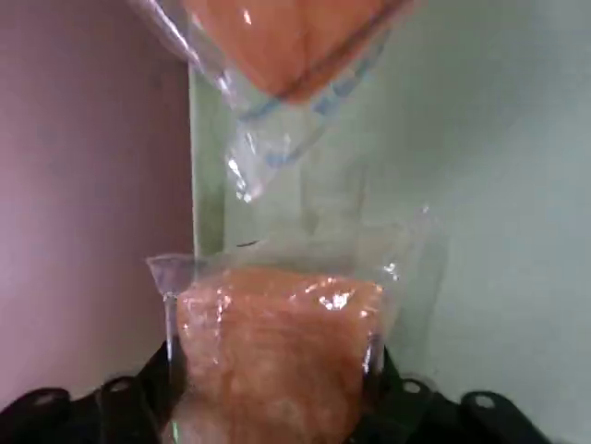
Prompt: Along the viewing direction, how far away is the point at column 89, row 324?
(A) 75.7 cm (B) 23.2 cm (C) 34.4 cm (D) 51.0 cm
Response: (B)

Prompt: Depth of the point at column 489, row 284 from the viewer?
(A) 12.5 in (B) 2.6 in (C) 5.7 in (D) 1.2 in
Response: (C)

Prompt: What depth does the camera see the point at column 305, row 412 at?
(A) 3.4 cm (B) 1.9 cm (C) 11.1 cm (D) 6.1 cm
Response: (C)

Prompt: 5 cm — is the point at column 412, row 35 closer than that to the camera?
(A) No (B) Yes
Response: (A)

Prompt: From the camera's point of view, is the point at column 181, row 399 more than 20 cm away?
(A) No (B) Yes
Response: (A)

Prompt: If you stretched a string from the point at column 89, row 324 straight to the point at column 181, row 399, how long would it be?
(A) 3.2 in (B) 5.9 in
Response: (B)

